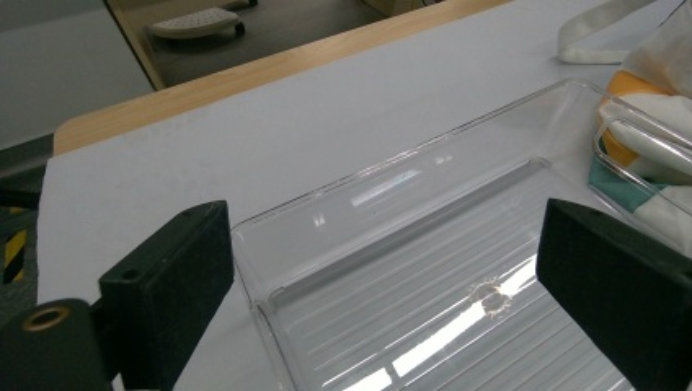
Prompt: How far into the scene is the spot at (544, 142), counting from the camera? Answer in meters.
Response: 0.295 m

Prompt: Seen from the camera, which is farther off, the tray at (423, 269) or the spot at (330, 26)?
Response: the spot at (330, 26)

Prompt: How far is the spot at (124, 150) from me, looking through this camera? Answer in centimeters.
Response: 34.7 cm

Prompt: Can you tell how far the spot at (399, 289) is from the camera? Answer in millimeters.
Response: 235 mm

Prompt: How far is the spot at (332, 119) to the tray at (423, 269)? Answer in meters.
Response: 0.182 m

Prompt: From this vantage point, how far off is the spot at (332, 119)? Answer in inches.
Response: 14.0 in

